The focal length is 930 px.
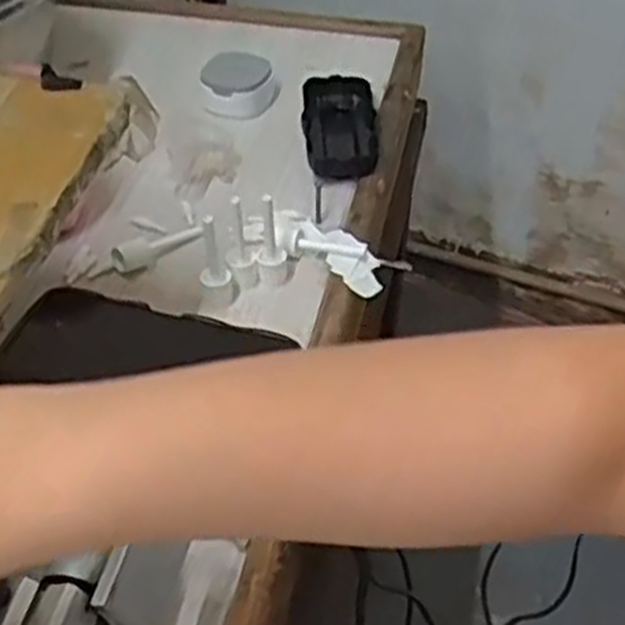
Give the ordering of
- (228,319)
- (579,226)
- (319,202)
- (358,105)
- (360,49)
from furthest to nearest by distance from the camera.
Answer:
(579,226) → (360,49) → (358,105) → (319,202) → (228,319)

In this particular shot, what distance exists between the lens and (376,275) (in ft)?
1.956

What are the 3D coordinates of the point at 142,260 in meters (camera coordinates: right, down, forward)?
(-0.112, -0.034, 0.609)

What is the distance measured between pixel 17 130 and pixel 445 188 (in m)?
1.257

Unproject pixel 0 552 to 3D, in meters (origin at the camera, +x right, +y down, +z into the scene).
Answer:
(-0.077, 0.060, 0.228)

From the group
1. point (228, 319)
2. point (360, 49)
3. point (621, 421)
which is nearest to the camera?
point (621, 421)

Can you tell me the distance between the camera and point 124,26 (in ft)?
2.704

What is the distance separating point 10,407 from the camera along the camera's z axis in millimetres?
250

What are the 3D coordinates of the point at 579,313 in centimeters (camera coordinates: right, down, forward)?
(46.8, 0.3, 162.5)

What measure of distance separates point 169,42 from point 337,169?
0.693ft

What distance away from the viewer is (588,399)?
274 millimetres

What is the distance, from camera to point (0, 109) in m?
0.450

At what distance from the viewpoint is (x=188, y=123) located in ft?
2.273

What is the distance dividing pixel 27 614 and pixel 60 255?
0.337 metres

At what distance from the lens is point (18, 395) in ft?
0.835

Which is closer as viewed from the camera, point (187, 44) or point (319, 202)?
point (319, 202)

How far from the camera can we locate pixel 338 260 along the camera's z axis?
0.597m

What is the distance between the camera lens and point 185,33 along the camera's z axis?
2.615 feet

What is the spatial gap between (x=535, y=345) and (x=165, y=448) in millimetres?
123

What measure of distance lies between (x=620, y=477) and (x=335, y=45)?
24.26 inches

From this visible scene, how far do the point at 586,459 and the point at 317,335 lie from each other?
283 millimetres

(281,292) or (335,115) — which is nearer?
(281,292)

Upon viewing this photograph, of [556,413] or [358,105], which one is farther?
[358,105]
